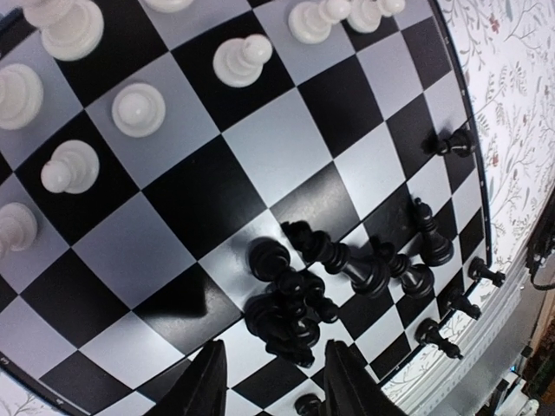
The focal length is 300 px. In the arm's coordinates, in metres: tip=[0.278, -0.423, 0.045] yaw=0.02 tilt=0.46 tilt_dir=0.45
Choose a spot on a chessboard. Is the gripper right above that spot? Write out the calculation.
Chessboard: pixel (133, 275)
Going straight down, the gripper lands at: (276, 353)
Offset right in the image ≈ -0.042 m
Offset up in the image ≈ 0.028 m
Image right, in the arm's axes = (cos(yaw), sin(yaw)) = (cos(0.02), sin(0.02)) = (1.000, 0.020)
Image up, in the arm's axes = (-sin(yaw), cos(yaw)) = (-0.020, 1.000)
Move = offset right × image right + offset up × image up = -0.042 × (1.000, 0.020) + 0.028 × (-0.020, 1.000) = (-0.043, 0.027) m
Target = tip + move = (0.278, -0.423) + (-0.043, 0.027) = (0.235, -0.396) m
Distance to move = √((-0.043)² + 0.027²) = 0.051 m
Lined up (within 0.02 m)? 0.051 ≥ 0.02, so no
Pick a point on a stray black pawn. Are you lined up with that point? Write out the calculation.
Stray black pawn: pixel (427, 335)
Going straight down, the gripper lands at: (276, 353)
Offset right in the image ≈ 0.118 m
Offset up in the image ≈ -0.055 m, ignoring height (the point only appears above the landing spot because of the viewpoint)
Image right, in the arm's axes = (cos(yaw), sin(yaw)) = (cos(0.02), sin(0.02)) = (1.000, 0.020)
Image up, in the arm's axes = (-sin(yaw), cos(yaw)) = (-0.020, 1.000)
Move = offset right × image right + offset up × image up = 0.118 × (1.000, 0.020) + (-0.055) × (-0.020, 1.000) = (0.119, -0.053) m
Target = tip + move = (0.278, -0.423) + (0.119, -0.053) = (0.397, -0.476) m
Distance to move = √(0.119² + (-0.053)²) = 0.130 m
Lined up (within 0.02 m)? 0.130 ≥ 0.02, so no
